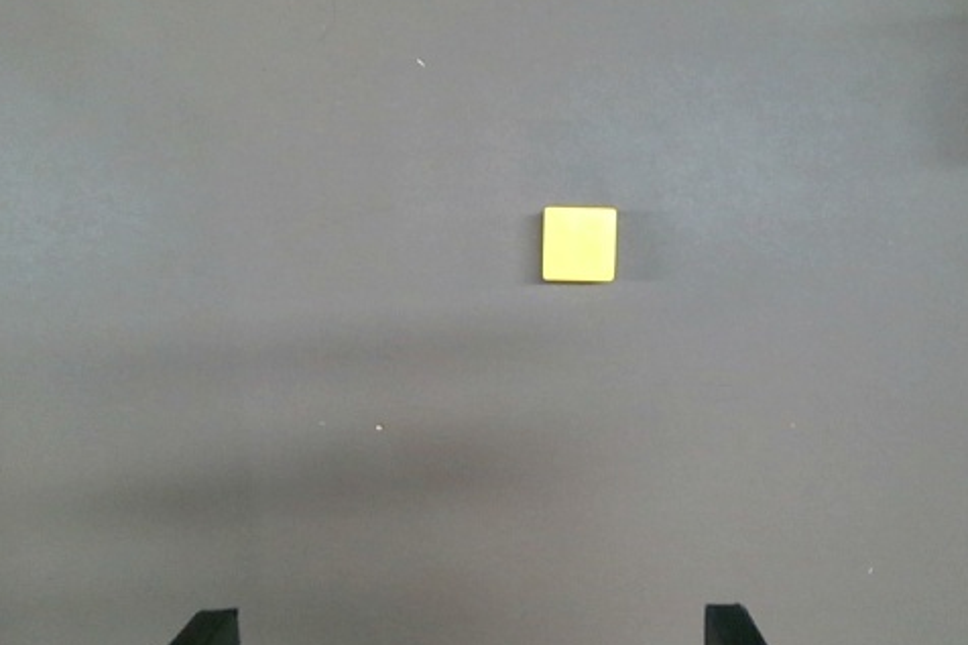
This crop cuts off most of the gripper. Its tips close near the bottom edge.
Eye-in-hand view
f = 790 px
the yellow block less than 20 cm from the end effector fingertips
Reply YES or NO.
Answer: NO.
